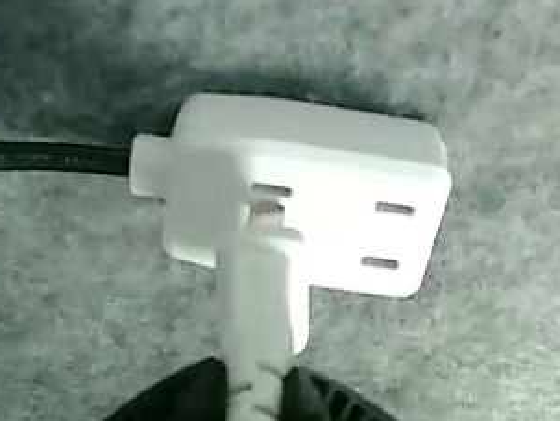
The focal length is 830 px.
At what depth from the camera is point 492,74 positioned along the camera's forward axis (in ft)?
0.456

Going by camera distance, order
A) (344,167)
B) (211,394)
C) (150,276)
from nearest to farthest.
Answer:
(211,394)
(344,167)
(150,276)

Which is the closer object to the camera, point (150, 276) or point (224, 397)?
point (224, 397)

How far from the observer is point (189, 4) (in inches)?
5.15

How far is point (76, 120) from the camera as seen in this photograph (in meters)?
0.141

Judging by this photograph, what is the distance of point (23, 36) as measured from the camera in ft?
0.436

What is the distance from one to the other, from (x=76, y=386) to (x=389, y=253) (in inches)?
2.93

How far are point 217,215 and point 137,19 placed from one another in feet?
0.112

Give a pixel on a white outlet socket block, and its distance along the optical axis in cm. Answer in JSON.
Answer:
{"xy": [337, 196], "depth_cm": 14.0}

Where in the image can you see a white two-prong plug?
(259,307)

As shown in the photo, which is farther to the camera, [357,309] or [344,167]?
[357,309]

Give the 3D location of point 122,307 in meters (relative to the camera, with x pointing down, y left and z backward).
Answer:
(0.019, 0.031, -0.165)

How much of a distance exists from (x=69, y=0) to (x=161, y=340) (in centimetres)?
7.1

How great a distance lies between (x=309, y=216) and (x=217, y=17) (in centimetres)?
3.6

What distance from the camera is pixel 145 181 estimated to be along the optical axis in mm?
143

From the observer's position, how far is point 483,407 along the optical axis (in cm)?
18.6

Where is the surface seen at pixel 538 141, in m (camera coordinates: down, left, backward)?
(-0.012, -0.046, -0.146)

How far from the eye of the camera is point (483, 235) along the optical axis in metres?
0.158

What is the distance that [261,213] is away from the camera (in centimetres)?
13.9
